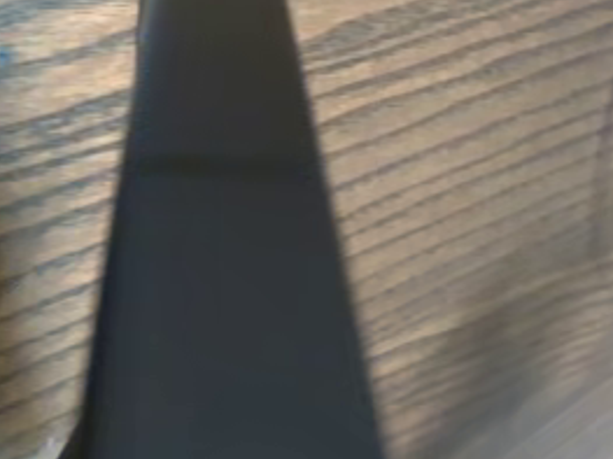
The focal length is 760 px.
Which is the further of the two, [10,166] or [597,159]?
[597,159]

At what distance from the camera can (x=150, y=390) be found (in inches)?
1.58

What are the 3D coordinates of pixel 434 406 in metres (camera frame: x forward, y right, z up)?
(0.281, 0.042, -0.060)

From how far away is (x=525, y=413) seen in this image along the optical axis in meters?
0.338

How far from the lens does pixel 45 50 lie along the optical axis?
0.127 m

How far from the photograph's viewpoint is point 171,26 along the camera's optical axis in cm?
6.8

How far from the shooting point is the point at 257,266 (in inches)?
1.88

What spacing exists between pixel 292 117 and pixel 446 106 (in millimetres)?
164

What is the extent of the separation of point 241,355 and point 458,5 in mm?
179

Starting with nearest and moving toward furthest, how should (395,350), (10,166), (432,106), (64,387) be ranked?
(10,166) < (64,387) < (432,106) < (395,350)

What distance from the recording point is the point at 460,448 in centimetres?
30.9

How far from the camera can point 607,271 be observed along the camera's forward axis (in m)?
0.341

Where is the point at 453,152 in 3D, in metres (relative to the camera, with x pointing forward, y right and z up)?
(0.229, 0.041, 0.023)

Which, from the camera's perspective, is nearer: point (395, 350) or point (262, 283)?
point (262, 283)

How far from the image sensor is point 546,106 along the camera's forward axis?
25.6 cm

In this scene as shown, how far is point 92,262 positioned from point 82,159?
23 mm

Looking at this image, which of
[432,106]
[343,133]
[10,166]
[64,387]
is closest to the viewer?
[10,166]

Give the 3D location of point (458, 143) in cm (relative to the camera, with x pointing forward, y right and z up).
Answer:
(22.9, 4.2, 2.5)

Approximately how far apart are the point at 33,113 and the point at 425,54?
0.362 ft

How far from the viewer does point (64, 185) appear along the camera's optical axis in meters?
0.140

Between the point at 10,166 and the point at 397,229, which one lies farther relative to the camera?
the point at 397,229

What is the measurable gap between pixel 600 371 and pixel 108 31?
310mm
